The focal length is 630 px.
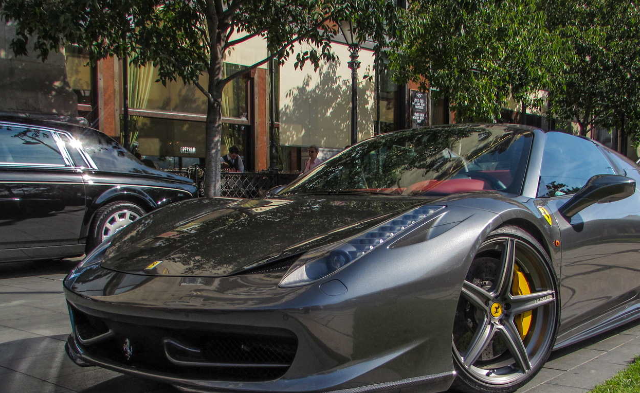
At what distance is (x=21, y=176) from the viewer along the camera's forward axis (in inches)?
239

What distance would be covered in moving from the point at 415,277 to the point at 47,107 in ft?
33.1

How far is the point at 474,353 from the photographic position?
2589mm

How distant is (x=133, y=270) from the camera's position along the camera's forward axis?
2577 mm

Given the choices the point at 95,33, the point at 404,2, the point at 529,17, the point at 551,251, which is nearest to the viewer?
the point at 551,251

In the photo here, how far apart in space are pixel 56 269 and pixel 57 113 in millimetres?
4483

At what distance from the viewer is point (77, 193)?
643 cm

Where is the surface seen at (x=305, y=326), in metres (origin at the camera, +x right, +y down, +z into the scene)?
(-0.05, 0.44, 2.12)

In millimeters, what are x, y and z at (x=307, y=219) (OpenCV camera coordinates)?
(-54, 104, 2783)

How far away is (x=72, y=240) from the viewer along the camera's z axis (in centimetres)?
641

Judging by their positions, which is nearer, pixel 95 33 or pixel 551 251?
pixel 551 251

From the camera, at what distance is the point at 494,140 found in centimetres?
352

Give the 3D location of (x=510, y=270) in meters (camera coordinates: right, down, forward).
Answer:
(0.84, 0.33, 2.75)

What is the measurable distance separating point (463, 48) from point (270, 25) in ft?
16.9

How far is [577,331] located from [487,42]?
32.0 feet

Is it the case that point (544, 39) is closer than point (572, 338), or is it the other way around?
point (572, 338)

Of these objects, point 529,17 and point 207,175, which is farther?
point 529,17

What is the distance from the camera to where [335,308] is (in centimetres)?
215

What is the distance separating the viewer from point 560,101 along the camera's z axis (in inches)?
661

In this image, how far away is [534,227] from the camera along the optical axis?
2.91 metres

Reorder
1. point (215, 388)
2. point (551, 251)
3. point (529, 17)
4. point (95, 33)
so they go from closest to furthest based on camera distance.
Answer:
point (215, 388) < point (551, 251) < point (95, 33) < point (529, 17)

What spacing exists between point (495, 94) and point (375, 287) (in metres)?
11.1

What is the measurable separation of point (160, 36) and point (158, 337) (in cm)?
656
